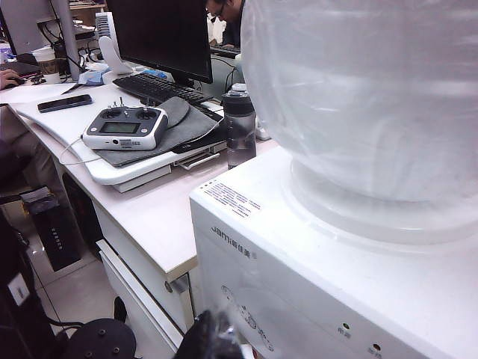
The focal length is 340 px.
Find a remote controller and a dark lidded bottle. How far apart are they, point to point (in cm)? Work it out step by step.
Remote controller: at (125, 127), depth ≈ 79.5 cm
Dark lidded bottle: at (240, 127), depth ≈ 74.7 cm
Offset in the image plane ≈ 27.1 cm
Depth offset = 79.5 - 74.7 = 4.8 cm
Straight-line distance = √(offset in the image plane² + depth offset²) = √(27.1² + 4.8²) = 27.5 cm
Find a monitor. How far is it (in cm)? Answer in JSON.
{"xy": [158, 34], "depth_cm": 107.1}
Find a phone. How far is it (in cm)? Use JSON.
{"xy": [64, 102], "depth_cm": 114.6}
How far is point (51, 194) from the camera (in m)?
1.629
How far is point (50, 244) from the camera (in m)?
1.594
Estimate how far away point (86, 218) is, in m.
1.639
